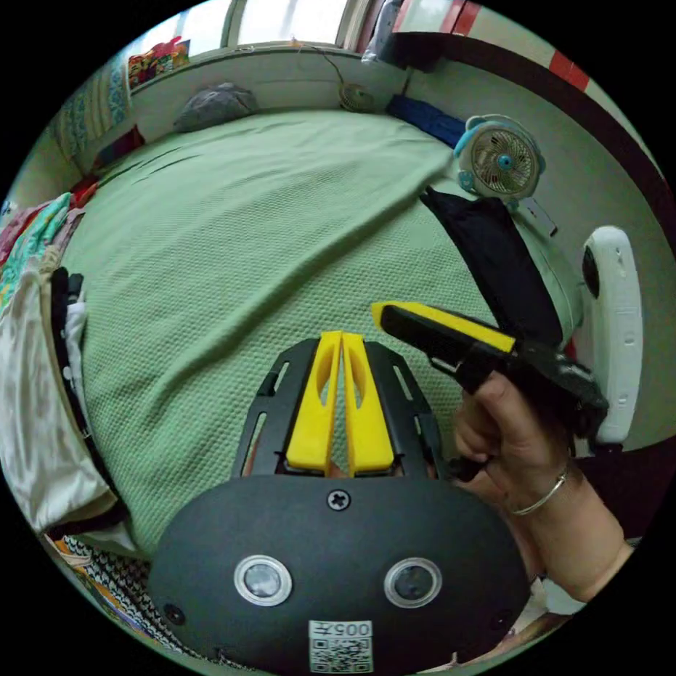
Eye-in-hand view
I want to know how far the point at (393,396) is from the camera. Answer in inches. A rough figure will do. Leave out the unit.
3
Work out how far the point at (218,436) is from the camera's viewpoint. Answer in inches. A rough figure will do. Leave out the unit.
6
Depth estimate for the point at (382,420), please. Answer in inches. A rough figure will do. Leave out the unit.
3
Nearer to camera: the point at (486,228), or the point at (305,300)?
point at (305,300)
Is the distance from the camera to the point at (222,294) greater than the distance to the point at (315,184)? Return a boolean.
False
